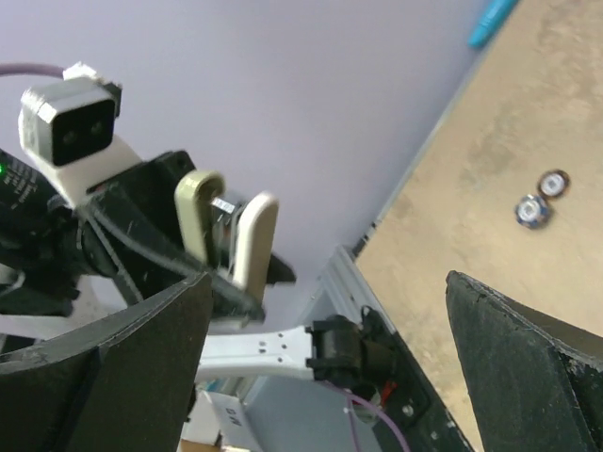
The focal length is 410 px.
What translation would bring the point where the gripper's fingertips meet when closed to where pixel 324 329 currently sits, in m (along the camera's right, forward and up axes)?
(0.024, 0.414, -0.114)

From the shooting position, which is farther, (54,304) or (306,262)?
(306,262)

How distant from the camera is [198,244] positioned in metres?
0.245

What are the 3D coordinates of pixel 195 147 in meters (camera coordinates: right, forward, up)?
(-0.174, 0.691, 0.130)

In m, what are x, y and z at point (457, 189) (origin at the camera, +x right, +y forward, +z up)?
(0.244, 0.624, 0.057)

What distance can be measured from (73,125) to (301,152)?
1.719 feet

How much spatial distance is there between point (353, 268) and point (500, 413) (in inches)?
27.56

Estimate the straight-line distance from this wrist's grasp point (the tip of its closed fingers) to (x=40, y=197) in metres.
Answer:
0.244

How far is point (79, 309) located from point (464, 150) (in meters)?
0.564

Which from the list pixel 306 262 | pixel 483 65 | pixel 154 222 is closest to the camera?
pixel 154 222

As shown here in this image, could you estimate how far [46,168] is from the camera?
249mm

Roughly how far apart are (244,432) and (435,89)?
0.810 metres

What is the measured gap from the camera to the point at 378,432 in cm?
59.8

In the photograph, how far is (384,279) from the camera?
0.708m

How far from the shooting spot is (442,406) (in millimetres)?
522

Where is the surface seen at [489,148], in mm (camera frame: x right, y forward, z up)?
(281, 593, 116)

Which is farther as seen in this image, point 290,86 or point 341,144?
point 341,144

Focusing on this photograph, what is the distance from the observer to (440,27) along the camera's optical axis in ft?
2.256

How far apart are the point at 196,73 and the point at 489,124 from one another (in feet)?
1.489

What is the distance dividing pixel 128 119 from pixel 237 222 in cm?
50.2

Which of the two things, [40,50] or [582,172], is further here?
[40,50]

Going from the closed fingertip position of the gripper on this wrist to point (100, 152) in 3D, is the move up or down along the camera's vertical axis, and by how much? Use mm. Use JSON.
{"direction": "up", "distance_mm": 76}

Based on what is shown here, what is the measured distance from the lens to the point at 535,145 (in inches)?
20.59

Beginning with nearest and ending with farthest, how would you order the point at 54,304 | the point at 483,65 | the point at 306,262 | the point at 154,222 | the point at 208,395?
the point at 154,222 → the point at 54,304 → the point at 483,65 → the point at 306,262 → the point at 208,395

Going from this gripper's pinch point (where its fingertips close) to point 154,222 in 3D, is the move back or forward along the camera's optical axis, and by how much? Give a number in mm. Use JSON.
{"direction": "forward", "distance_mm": 128}

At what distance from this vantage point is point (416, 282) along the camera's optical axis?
0.637 meters

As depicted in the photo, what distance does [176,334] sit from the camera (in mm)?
118
